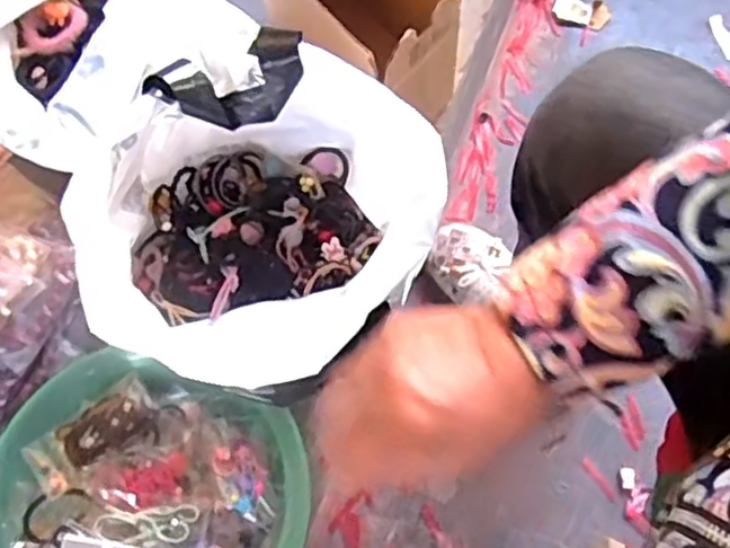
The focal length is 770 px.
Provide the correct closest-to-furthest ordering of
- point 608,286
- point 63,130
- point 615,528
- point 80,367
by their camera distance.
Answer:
1. point 608,286
2. point 80,367
3. point 63,130
4. point 615,528

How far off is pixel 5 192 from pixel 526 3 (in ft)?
2.357

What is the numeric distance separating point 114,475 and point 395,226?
11.12 inches

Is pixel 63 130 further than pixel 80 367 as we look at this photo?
Yes

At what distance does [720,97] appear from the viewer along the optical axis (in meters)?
0.432

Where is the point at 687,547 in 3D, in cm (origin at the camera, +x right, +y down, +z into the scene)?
(12.6, 10.6, 30.7)

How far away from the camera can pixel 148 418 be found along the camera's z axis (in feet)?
2.007

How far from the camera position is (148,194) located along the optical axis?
68.5cm

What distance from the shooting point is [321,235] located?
26.77 inches

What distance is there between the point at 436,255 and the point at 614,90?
44.7cm

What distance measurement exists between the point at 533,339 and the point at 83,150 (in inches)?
19.30

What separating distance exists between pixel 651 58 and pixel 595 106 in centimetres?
5.1

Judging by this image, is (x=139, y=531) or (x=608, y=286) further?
(x=139, y=531)

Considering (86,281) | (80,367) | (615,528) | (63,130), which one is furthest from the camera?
(615,528)

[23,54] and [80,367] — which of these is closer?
[80,367]

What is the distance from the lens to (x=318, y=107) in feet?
2.041

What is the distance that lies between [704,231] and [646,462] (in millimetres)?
540

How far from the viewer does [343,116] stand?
2.045ft

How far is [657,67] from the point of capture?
44.1cm

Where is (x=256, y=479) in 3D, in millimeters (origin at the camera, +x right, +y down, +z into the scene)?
(-81, 152, 590)

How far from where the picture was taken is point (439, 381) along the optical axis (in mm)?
361

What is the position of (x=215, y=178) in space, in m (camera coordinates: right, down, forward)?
(-0.138, -0.089, 0.714)

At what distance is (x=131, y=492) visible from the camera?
1.887 feet
